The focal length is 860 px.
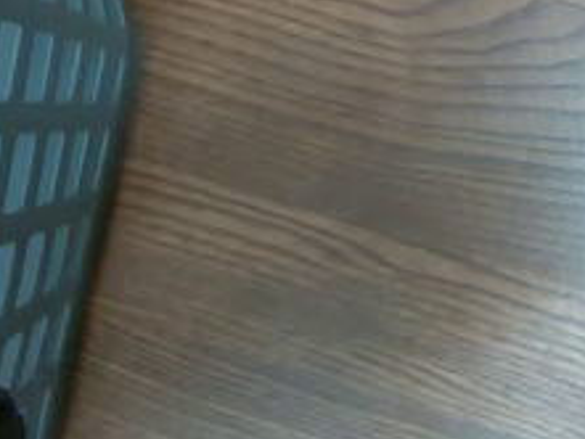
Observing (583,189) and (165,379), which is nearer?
(583,189)

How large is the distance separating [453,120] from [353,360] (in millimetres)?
119

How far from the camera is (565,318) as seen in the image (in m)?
0.38

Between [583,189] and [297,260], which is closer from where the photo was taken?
[583,189]

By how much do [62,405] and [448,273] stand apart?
7.47 inches

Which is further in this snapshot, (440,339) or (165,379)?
(165,379)

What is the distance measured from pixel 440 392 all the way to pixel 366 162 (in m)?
0.11

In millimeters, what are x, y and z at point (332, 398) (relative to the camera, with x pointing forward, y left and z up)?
(406, -20, -81)

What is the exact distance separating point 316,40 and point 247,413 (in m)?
0.17

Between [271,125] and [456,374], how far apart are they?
5.54 inches

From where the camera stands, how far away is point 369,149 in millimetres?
390

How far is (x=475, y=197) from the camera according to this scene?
14.98 inches

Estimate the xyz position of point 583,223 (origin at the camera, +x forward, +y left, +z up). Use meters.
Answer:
(0.370, -0.129, -0.003)

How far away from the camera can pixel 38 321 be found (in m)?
0.36

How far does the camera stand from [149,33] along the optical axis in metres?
0.41

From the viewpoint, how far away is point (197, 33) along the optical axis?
404 mm

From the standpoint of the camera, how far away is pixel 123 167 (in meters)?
0.42

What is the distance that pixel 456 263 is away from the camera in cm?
38.6

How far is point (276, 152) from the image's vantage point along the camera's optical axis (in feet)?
1.31

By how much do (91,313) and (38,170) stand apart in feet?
0.38

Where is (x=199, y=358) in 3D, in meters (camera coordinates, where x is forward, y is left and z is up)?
(0.419, 0.040, -0.063)
